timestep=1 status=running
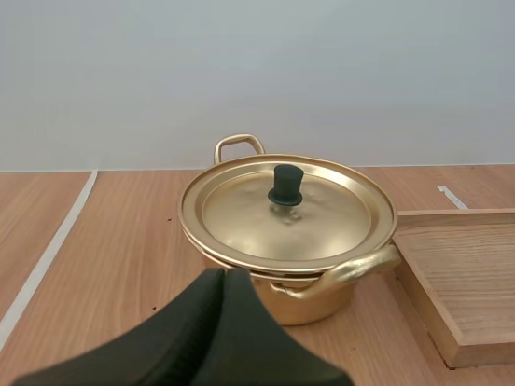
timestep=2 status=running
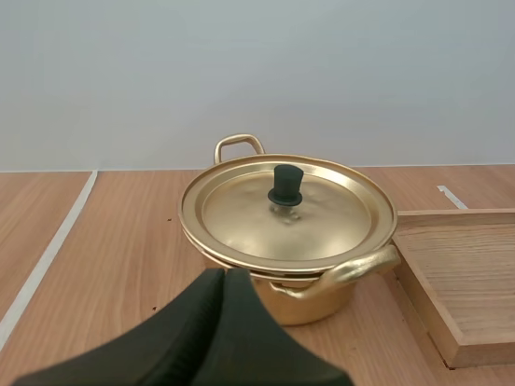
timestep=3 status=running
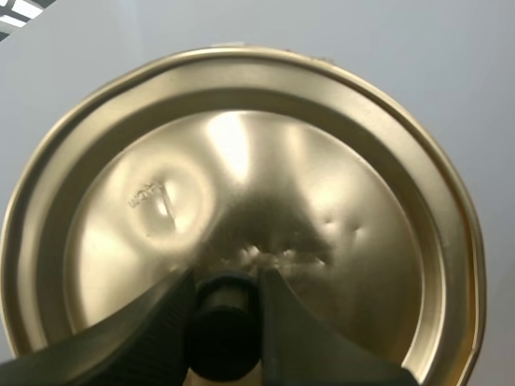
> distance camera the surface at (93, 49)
Roughly 358 mm.
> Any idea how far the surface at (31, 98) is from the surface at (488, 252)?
Roughly 544 mm.
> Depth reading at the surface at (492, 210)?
Roughly 414 mm.
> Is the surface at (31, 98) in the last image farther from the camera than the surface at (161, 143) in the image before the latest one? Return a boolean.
False
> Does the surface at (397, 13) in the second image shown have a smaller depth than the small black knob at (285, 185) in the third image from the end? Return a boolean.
False
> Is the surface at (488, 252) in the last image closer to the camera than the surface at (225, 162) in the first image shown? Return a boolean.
False
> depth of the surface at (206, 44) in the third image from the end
Roughly 411 mm.
